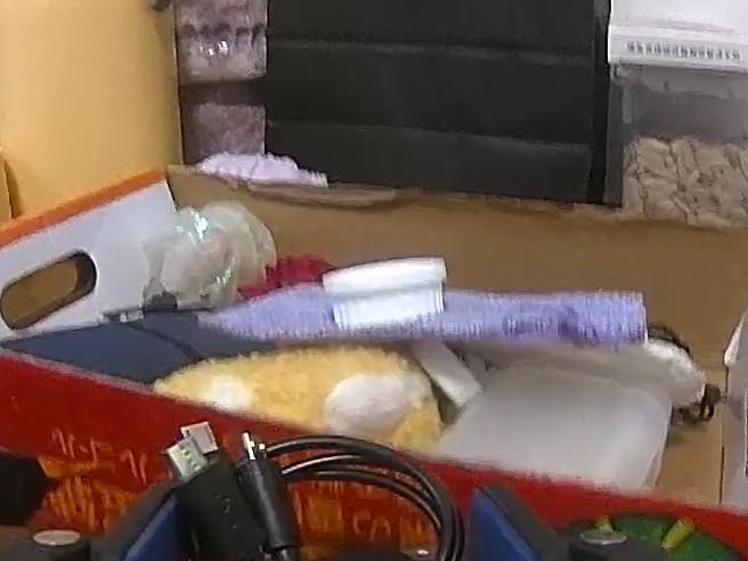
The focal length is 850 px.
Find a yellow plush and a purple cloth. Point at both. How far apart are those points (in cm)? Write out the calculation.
Yellow plush: pixel (334, 387), depth ≈ 25.4 cm
Purple cloth: pixel (295, 315), depth ≈ 28.7 cm
Offset in the image plane ≈ 2.4 cm
Depth offset = 28.7 - 25.4 = 3.3 cm
Straight-line distance = sqrt(offset in the image plane^2 + depth offset^2) = sqrt(2.4^2 + 3.3^2) = 4.1 cm
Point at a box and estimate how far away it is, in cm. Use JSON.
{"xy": [505, 248], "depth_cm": 40.1}
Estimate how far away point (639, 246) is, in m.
0.373
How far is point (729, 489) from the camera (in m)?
0.268
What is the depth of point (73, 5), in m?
0.512
